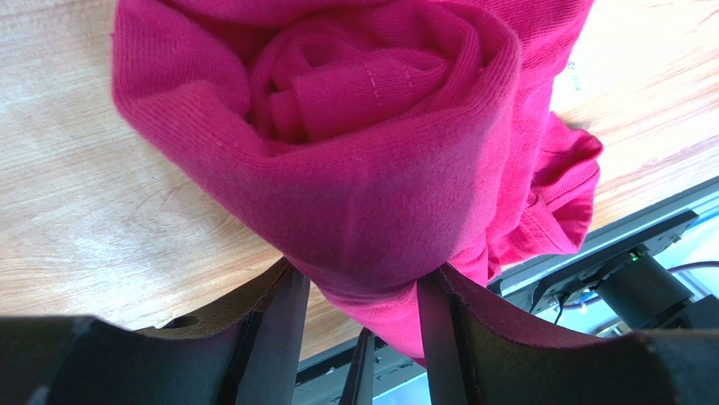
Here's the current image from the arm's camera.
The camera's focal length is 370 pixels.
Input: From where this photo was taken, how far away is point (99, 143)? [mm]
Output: 95 millimeters
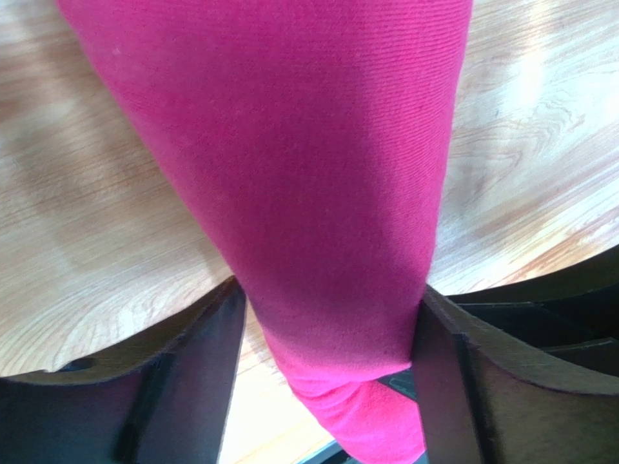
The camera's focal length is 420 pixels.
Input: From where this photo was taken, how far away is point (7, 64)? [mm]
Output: 103 millimeters
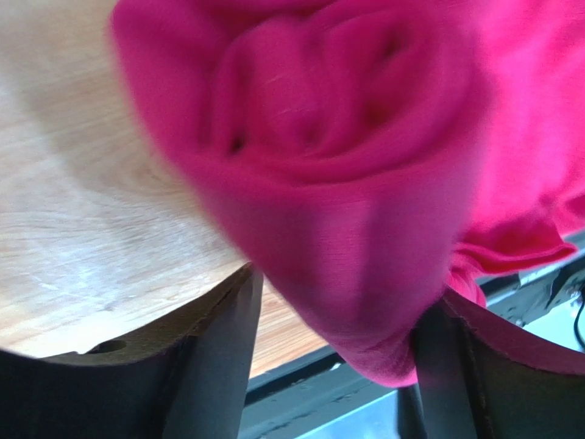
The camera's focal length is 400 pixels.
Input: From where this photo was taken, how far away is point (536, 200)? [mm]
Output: 171 millimeters
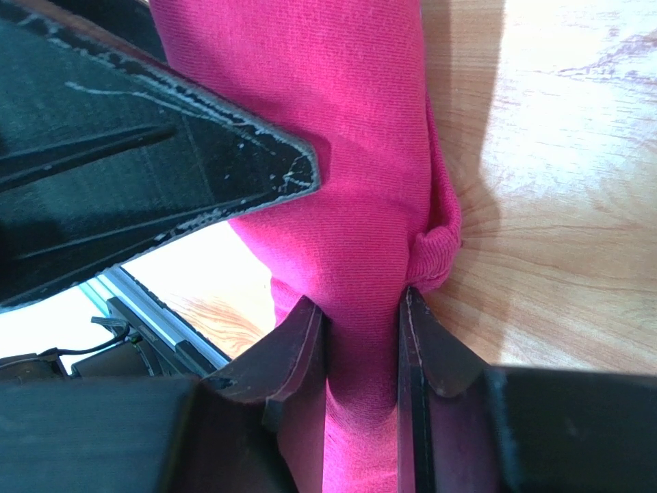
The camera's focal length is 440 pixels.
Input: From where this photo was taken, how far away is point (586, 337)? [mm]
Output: 121 millimeters
